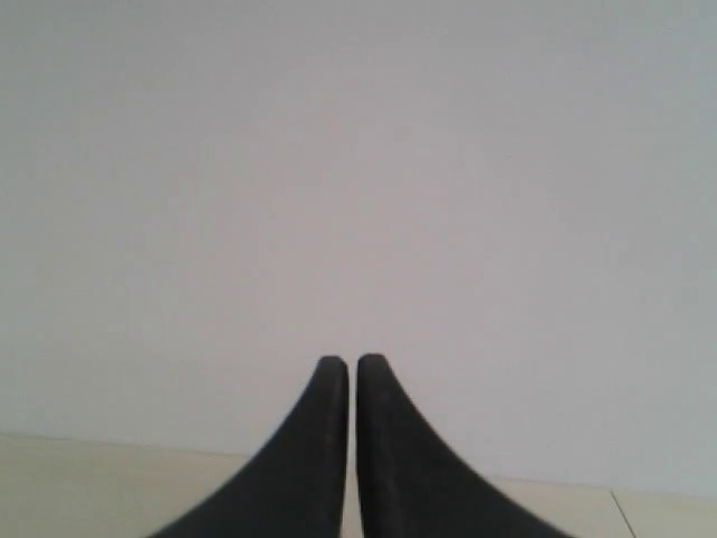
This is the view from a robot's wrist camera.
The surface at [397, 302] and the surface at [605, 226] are 31.1 centimeters apart.
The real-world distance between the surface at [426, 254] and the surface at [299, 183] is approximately 21.1 centimeters.
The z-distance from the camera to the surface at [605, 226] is 77.3 centimeters.
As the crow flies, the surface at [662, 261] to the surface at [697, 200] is 9.4 centimeters.
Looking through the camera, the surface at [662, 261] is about 77.9 centimeters away.
